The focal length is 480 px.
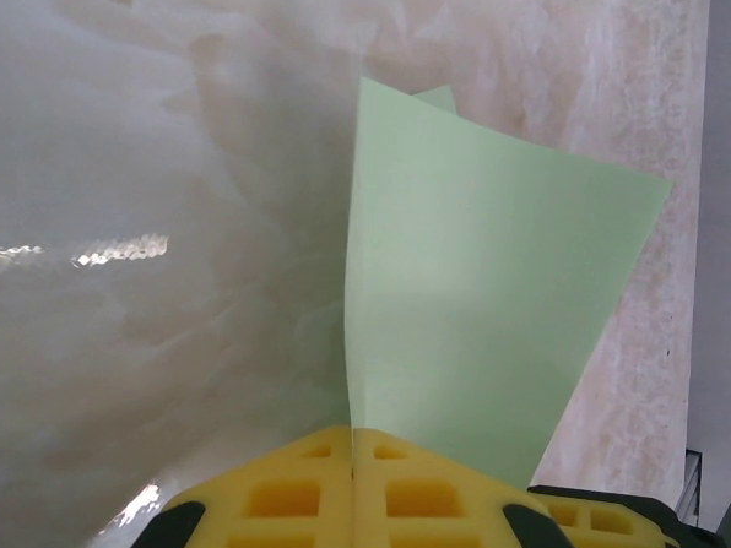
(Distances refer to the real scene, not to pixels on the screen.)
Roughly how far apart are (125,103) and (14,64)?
1.7 centimetres

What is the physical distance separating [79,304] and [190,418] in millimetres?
32

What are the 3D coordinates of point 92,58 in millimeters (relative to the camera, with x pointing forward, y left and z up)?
(78, 45, 36)

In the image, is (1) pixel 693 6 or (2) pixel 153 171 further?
(1) pixel 693 6

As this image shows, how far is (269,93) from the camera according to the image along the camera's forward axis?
10.4cm

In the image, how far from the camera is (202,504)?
0.062 meters

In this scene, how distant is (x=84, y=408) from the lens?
0.266 ft

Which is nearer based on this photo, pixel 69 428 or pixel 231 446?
pixel 69 428

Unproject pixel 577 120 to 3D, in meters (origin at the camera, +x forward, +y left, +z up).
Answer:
(0.235, -0.102, 0.074)

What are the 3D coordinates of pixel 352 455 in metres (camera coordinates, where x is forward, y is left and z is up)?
(0.077, 0.002, -0.029)

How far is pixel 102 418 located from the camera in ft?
0.274

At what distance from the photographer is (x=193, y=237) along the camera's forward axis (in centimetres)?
9.4

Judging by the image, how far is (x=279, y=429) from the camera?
113 millimetres

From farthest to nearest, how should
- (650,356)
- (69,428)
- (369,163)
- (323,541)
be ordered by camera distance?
(650,356)
(369,163)
(69,428)
(323,541)

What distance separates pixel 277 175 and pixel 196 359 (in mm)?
43

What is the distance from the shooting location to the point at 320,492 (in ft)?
0.224

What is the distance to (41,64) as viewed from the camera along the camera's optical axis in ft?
0.239

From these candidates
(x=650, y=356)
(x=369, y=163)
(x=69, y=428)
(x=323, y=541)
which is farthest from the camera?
(x=650, y=356)

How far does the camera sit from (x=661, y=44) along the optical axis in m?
0.336

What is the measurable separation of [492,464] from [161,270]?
95mm

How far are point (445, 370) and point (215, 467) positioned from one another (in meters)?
0.056

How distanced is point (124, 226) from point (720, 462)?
0.715 metres

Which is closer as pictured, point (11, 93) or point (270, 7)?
point (11, 93)
